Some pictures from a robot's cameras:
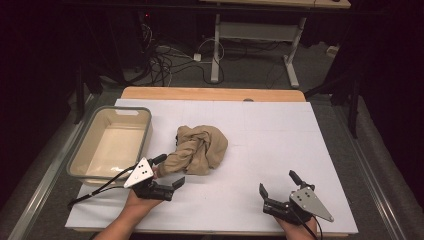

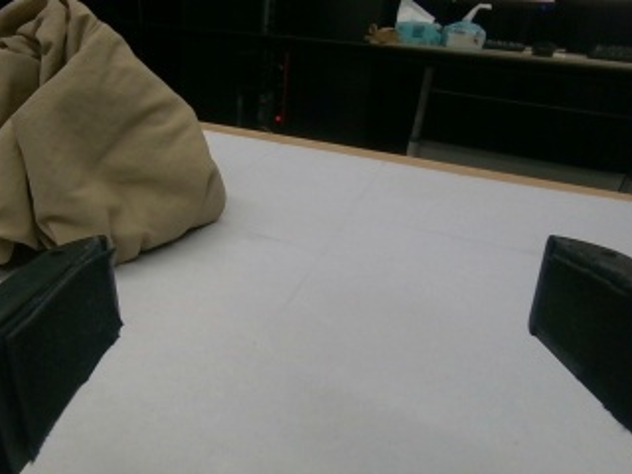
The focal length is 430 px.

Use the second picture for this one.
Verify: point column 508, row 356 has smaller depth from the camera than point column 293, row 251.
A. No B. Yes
B
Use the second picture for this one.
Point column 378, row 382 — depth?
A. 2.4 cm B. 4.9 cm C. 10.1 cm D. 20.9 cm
D
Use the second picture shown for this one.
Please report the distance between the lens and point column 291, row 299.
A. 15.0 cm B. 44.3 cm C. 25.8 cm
C
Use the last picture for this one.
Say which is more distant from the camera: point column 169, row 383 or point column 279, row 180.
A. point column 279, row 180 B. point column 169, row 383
A
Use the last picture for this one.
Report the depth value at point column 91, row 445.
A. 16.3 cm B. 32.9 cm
A
